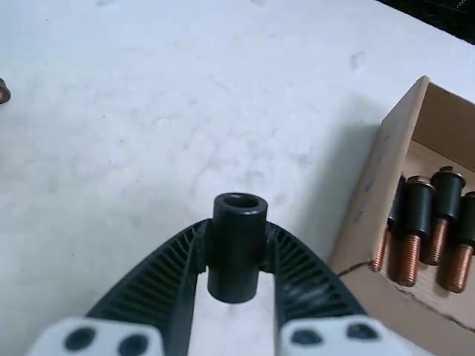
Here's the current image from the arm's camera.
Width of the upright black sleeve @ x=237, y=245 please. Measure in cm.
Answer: 2.0 centimetres
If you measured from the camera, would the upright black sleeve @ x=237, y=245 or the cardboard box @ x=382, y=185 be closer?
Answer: the upright black sleeve
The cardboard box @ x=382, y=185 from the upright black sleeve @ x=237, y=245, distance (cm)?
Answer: 10.4 centimetres
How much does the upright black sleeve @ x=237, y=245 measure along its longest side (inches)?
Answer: 1.6 inches
